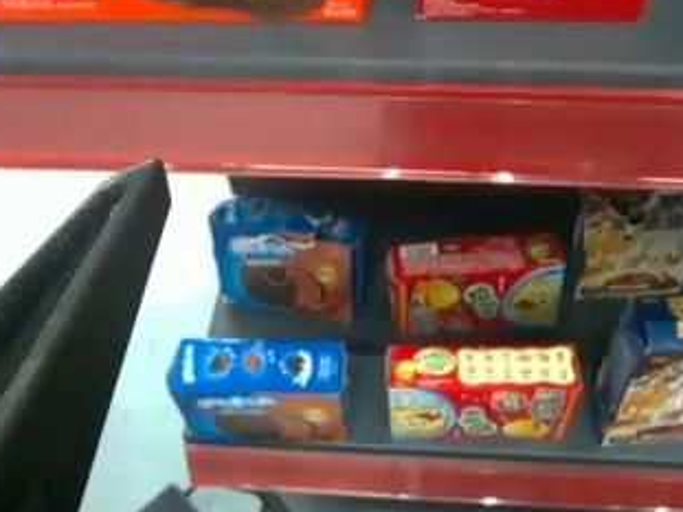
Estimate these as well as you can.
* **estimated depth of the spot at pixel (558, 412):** 557 mm
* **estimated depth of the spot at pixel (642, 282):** 618 mm
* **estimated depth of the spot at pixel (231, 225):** 605 mm
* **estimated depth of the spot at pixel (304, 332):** 643 mm
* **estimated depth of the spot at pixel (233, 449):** 590 mm
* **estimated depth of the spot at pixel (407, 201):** 625 mm
